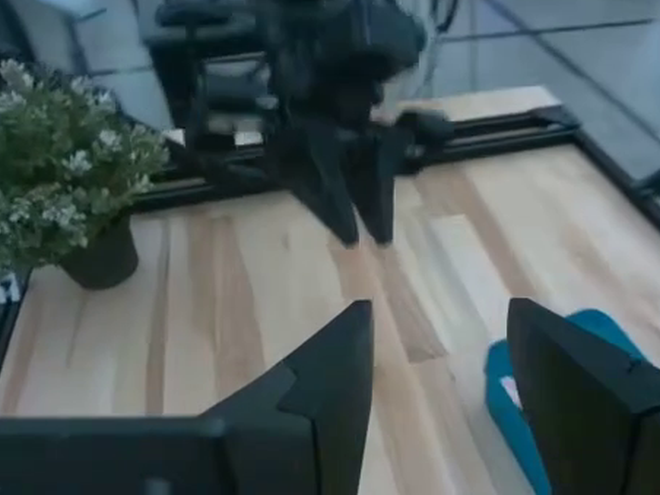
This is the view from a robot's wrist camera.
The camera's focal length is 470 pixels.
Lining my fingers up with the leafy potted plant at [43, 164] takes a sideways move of 294 millimetres left.
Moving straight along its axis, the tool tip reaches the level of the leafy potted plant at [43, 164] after 274 millimetres.
